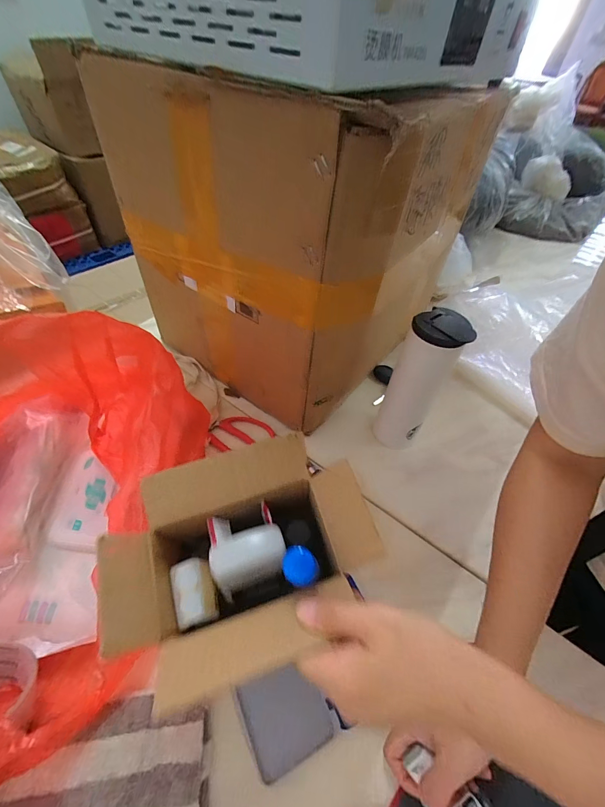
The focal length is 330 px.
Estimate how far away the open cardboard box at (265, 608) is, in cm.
29.0
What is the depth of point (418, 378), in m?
0.43
